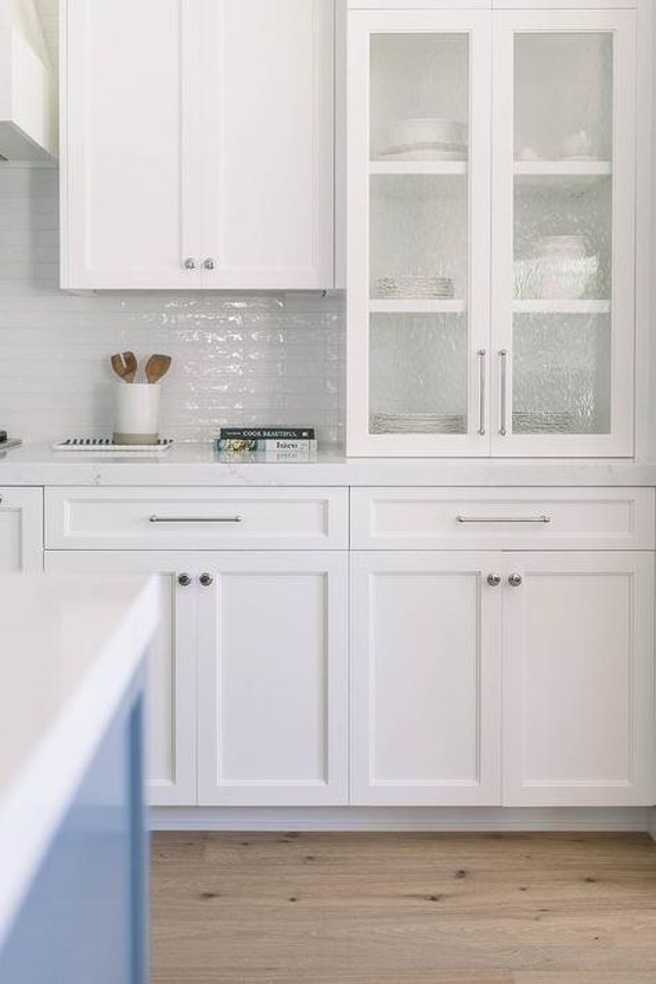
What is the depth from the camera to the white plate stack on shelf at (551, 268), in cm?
295.5
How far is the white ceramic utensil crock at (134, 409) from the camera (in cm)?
330.7
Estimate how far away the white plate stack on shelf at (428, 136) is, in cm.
293.4
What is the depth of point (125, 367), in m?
3.394
